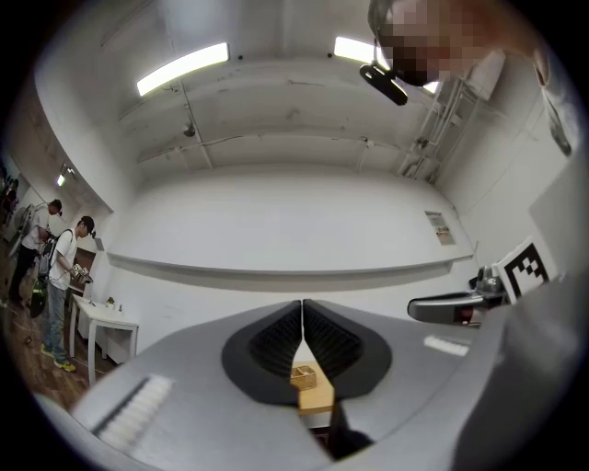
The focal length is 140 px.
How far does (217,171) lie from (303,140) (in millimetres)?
1338

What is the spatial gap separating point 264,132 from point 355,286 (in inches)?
79.80

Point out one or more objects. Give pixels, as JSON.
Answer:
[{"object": "small box", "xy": [303, 376]}]

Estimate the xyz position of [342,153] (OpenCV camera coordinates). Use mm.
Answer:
(669, -1181, 1777)

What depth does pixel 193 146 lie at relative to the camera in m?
1.461

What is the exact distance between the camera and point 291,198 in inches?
59.87

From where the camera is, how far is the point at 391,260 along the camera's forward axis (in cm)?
113.5

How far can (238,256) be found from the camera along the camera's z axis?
44.20 inches

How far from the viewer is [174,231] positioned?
1.232m

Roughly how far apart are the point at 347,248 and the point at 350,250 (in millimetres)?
30

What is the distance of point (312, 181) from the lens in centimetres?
170.7

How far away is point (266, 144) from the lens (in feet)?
5.510

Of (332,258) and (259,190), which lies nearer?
(332,258)

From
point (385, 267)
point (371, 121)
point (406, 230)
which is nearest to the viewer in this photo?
point (385, 267)

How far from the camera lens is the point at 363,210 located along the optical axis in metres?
1.466

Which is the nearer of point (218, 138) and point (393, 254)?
point (393, 254)

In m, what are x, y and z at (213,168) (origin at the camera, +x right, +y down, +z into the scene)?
(-1.303, -1.041, 1.873)

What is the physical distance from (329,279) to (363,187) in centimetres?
131.2
